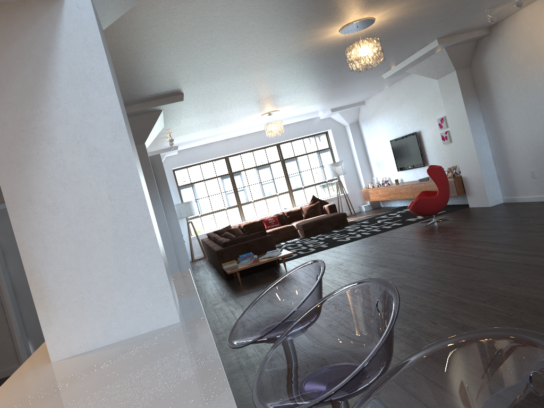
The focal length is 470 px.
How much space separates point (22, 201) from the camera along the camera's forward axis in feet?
7.05

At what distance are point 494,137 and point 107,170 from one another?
7.87m

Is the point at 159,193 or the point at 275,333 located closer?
the point at 275,333

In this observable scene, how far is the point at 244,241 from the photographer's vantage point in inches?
333

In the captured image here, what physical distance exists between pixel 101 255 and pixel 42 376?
562 mm

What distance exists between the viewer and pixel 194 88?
21.7ft

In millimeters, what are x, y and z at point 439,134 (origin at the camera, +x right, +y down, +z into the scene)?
(3544, -1470, 9992)

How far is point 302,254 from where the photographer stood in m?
8.88

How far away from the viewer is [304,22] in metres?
5.06

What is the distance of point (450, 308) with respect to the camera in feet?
13.0

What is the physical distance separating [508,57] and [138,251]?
7445mm

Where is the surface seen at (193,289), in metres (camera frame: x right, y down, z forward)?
(-0.52, 0.56, 3.09)

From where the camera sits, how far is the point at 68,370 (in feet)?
6.42

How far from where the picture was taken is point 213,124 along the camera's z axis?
10094mm

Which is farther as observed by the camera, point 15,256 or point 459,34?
point 459,34

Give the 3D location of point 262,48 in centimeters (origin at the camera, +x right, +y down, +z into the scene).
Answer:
(-12, -184, 556)

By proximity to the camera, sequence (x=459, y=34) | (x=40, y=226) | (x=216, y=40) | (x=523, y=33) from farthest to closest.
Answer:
(x=459, y=34), (x=523, y=33), (x=216, y=40), (x=40, y=226)

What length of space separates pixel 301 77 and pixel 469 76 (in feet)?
10.5

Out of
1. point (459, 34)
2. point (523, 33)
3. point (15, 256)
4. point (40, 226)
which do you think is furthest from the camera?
point (459, 34)

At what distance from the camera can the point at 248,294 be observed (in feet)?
21.7

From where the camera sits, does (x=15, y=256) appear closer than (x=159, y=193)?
Yes

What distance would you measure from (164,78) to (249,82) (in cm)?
170

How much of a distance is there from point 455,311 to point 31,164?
10.8 feet
